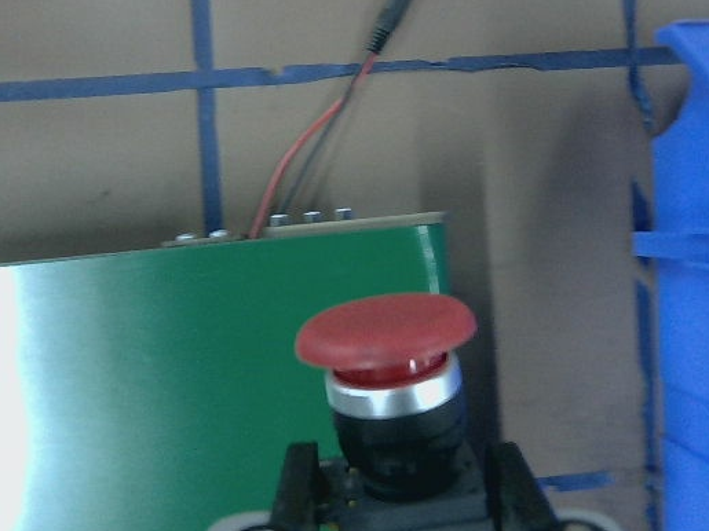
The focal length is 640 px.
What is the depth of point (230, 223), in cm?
34.5
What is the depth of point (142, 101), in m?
0.339
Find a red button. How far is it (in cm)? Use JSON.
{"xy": [380, 340], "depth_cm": 13.9}
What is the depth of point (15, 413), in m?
0.274
